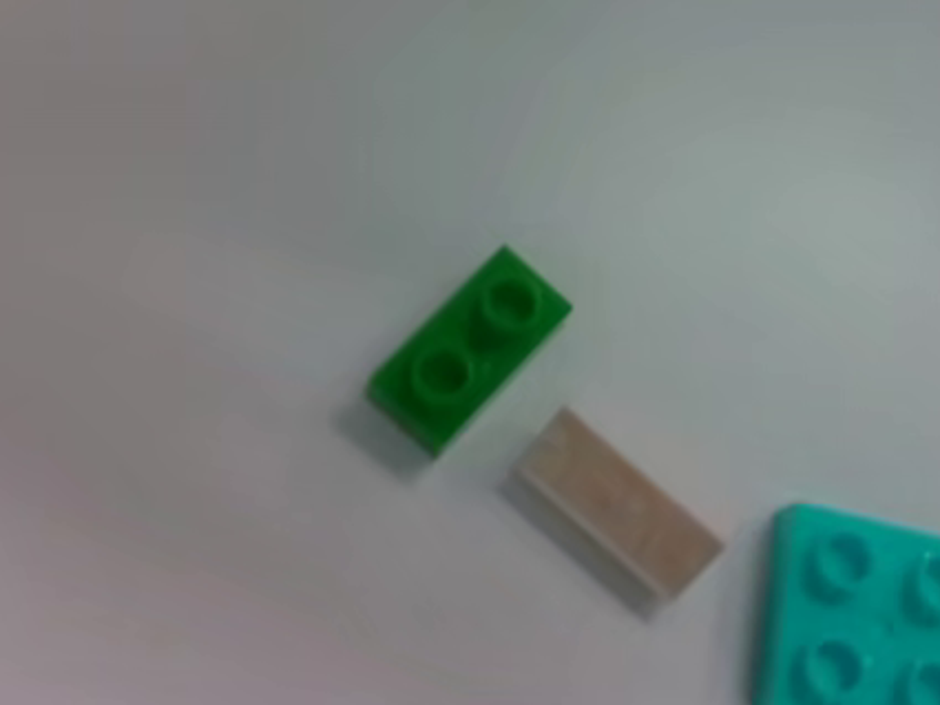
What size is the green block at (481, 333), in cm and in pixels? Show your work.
Actual size ~ 3.1 cm
Edge pixels: (397, 423), (538, 274)
Size in the image = sqrt((538 - 397)**2 + (423 - 274)**2) = 205 px
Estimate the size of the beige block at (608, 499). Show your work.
Actual size ~ 3.0 cm
Edge pixels: (538, 439), (695, 573)
Size in the image = sqrt((695 - 538)**2 + (573 - 439)**2) = 206 px
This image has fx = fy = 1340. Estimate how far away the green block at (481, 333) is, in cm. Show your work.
Depth = focal length * actual size / size in the image = 1340 * 3.1 / 205 = 20.3 cm
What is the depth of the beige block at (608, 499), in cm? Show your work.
Depth = focal length * actual size / size in the image = 1340 * 3.0 / 206 = 19.5 cm
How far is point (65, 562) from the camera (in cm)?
18.9
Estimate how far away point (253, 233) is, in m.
0.212
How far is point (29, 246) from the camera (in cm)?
20.5
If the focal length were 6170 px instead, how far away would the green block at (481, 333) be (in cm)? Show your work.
Depth = focal length * actual size / size in the image = 6170 * 3.1 / 205 = 93.3 cm
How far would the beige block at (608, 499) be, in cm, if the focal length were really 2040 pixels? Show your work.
Depth = focal length * actual size / size in the image = 2040 * 3.0 / 206 = 29.7 cm
